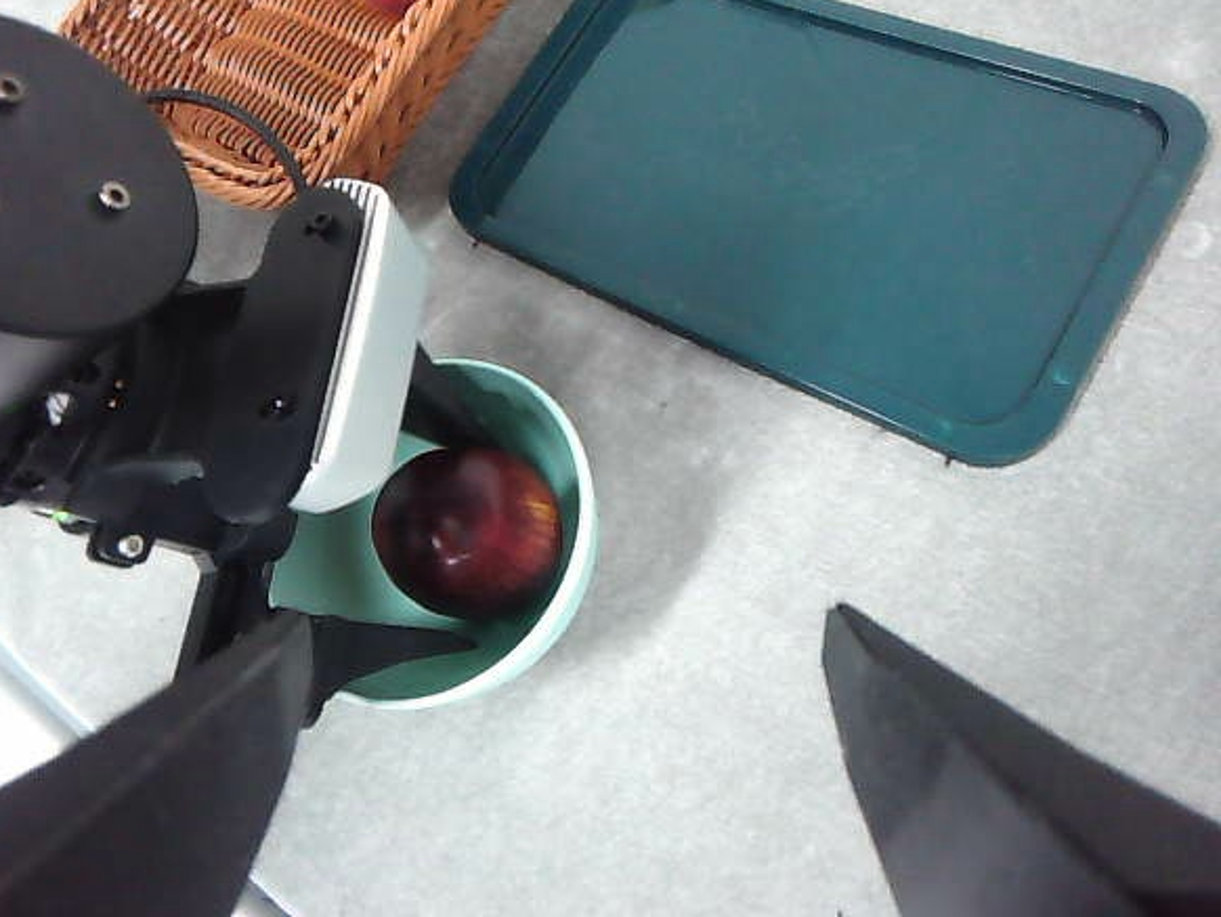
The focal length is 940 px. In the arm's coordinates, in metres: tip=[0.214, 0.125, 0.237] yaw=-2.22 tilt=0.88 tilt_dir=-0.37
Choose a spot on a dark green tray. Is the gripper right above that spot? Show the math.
Dark green tray: at (823, 185)
Going straight down, the gripper lands at: (771, 787)
Error right in the image ~ 0.041 m
Error up in the image ~ 0.223 m
Image right, in the arm's axes = (cos(yaw), sin(yaw)) = (cos(-2.22), sin(-2.22)) = (-0.605, -0.797)
Image up, in the arm's axes = (-sin(yaw), cos(yaw)) = (0.797, -0.605)
Move = error right * image right + error up * image up = 0.041 * (-0.605, -0.797) + 0.223 * (0.797, -0.605) = (0.153, -0.168) m
Target = tip + move = (0.214, 0.125) + (0.153, -0.168) = (0.367, -0.043) m
Distance to move = sqrt(0.153**2 + (-0.168)**2) = 0.227 m
Lined up (within 0.02 m)? 0.227 >= 0.02, so no
